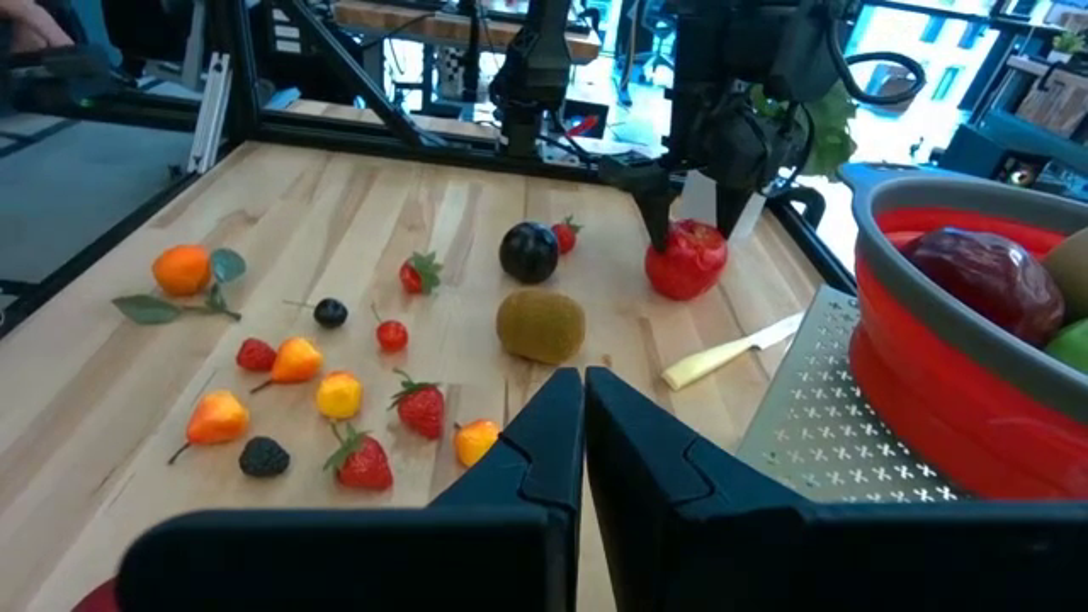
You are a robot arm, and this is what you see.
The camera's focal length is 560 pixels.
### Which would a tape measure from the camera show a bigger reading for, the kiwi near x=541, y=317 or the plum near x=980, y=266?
the kiwi

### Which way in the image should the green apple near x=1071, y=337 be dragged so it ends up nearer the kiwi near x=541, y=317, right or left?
left

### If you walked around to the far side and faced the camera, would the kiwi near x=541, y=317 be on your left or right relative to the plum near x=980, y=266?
right

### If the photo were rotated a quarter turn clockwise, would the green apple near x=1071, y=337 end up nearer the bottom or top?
bottom

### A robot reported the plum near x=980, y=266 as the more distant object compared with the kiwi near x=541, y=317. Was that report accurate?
no

